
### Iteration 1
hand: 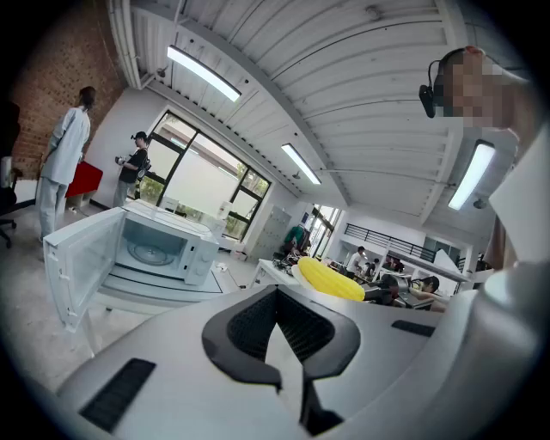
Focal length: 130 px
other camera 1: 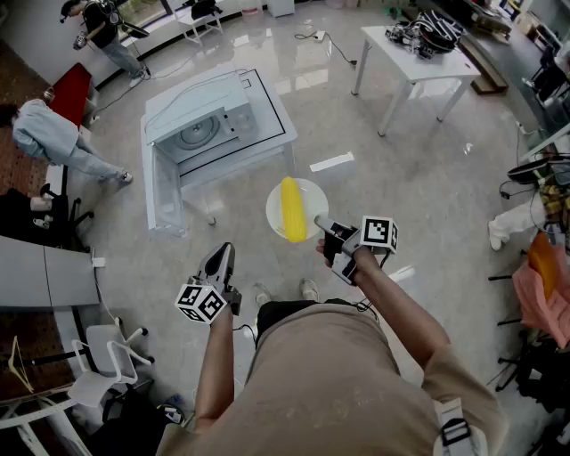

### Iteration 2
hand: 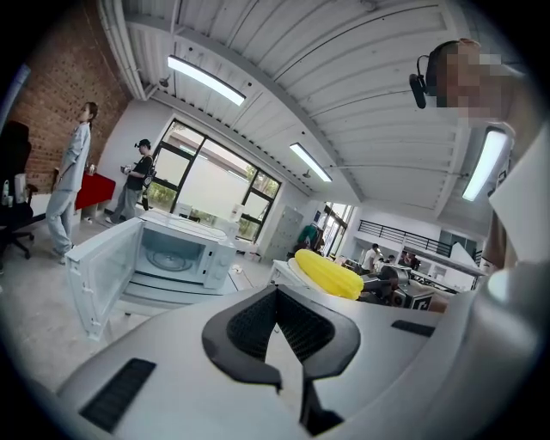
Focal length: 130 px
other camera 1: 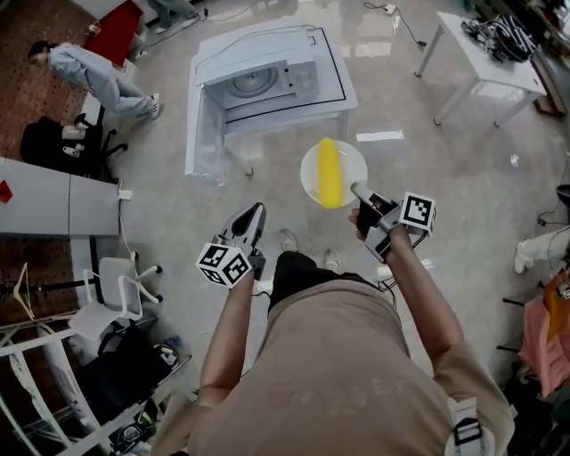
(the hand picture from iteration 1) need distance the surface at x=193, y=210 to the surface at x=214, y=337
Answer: 3.69 metres
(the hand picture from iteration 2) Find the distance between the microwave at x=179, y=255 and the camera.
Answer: 0.66 metres
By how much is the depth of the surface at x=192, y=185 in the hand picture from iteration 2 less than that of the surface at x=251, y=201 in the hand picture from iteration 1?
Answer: 1.25 metres
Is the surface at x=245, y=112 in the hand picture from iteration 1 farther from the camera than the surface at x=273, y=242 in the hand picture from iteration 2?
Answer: no
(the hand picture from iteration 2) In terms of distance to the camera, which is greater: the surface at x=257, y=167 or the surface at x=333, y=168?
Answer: the surface at x=257, y=167
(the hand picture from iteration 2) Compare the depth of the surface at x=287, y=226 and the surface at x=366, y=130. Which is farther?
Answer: the surface at x=287, y=226
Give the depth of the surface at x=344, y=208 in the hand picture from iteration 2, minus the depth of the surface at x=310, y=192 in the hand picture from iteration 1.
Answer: 1.40 metres
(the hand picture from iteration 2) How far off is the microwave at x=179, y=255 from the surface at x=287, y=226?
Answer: 3.46 metres
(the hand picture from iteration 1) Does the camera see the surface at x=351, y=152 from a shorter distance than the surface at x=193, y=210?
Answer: yes
